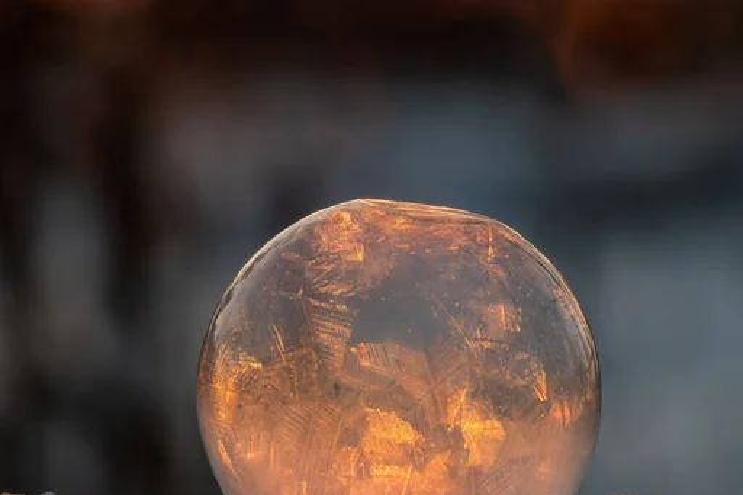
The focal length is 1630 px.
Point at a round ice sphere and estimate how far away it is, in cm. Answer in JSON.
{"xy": [398, 378], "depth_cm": 20.1}
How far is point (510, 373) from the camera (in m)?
0.204
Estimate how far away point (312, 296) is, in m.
0.206
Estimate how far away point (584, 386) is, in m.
0.214
